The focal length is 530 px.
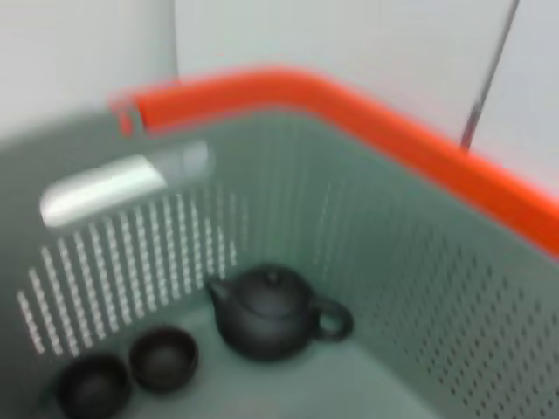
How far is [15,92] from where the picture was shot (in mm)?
565

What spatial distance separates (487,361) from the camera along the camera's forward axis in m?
0.33

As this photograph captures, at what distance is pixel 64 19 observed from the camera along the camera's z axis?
559 millimetres

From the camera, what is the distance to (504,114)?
282 millimetres

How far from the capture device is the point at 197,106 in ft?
1.09

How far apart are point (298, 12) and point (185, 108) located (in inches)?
5.66

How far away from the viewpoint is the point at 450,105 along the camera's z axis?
30.6 centimetres

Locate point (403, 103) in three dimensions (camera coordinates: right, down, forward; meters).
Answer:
(0.075, -0.069, 0.335)

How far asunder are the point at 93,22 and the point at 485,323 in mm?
500

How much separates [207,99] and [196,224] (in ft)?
0.31

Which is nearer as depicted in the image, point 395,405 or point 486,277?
point 486,277

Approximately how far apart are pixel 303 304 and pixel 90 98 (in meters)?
0.39

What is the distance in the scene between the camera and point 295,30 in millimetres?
421

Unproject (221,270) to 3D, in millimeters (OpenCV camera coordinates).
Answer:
(-50, 46, 418)

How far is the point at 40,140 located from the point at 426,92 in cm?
21.8

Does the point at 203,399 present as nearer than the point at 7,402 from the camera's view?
No

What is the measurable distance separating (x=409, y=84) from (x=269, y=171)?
114 mm

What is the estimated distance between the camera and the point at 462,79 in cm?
29.6

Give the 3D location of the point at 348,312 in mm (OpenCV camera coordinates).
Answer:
(50, 78, 413)

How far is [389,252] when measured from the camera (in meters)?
0.35

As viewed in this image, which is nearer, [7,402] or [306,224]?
[7,402]
